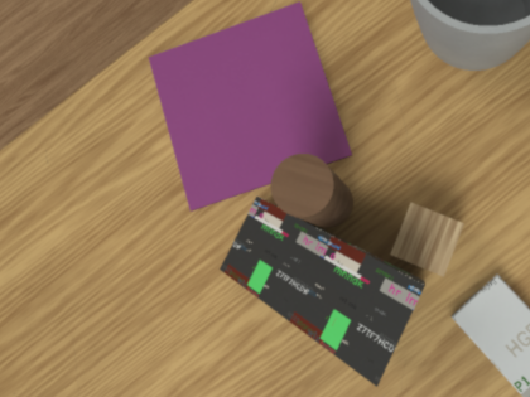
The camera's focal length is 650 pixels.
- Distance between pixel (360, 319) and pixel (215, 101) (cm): 16.1 cm
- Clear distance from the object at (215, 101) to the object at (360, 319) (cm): 0.4 cm
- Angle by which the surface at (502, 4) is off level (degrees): 0 degrees
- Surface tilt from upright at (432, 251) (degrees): 90 degrees
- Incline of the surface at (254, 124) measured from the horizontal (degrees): 0 degrees
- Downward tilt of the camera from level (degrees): 75 degrees
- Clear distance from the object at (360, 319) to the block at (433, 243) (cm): 0.5 cm
